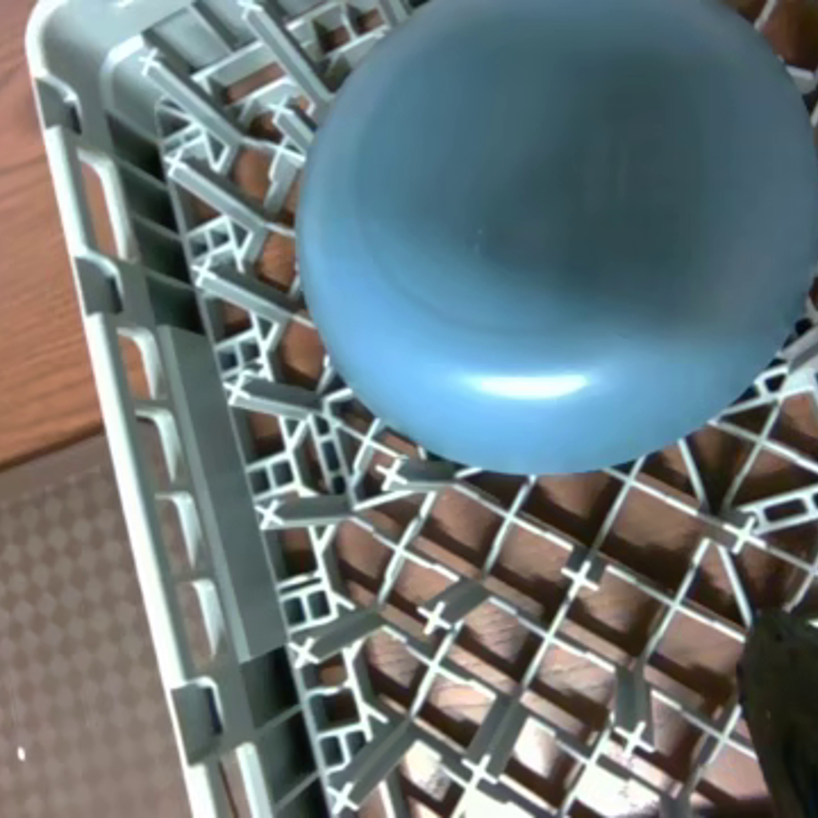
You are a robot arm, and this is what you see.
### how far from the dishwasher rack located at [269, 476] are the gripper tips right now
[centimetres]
28.4 centimetres.

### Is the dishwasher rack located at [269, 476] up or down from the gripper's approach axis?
Down.

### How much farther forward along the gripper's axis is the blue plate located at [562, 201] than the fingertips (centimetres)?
17.6 centimetres.

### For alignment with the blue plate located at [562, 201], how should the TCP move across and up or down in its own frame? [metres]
Right: 0.063 metres; up: 0.032 metres.

